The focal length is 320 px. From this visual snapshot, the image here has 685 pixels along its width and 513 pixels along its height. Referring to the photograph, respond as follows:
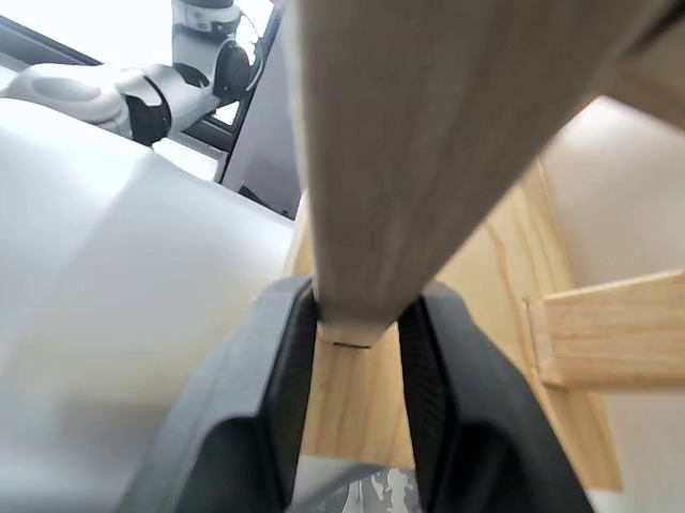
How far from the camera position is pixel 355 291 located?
0.069m

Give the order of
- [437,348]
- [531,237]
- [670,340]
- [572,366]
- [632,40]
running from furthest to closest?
1. [531,237]
2. [572,366]
3. [670,340]
4. [437,348]
5. [632,40]

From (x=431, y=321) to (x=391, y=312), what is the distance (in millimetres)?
13

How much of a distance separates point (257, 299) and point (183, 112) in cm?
35.5

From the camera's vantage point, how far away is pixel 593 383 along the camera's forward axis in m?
0.120

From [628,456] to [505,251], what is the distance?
3.87 inches

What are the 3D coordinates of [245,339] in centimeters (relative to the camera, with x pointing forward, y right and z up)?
(6.2, -2.0, -1.3)

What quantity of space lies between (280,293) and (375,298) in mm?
22

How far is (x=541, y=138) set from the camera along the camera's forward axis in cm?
3.7

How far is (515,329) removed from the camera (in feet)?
0.464

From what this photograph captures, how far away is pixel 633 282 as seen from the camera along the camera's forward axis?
0.115m

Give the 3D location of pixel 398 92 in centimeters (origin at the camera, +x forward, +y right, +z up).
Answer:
(3.4, 0.5, 1.9)

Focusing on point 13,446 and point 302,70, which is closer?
point 302,70

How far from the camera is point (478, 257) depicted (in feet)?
0.491

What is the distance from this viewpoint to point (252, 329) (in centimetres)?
6.4

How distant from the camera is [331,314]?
8.3cm

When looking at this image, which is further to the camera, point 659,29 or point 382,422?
point 382,422

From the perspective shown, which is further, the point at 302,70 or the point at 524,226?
the point at 524,226

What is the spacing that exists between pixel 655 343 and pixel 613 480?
6.9cm

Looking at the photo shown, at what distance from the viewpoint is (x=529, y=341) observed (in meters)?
0.141

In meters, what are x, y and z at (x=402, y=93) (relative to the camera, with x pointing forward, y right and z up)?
(0.034, 0.006, 0.019)

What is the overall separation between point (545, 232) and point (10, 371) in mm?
243

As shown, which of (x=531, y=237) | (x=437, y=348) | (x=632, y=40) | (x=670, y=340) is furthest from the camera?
(x=531, y=237)
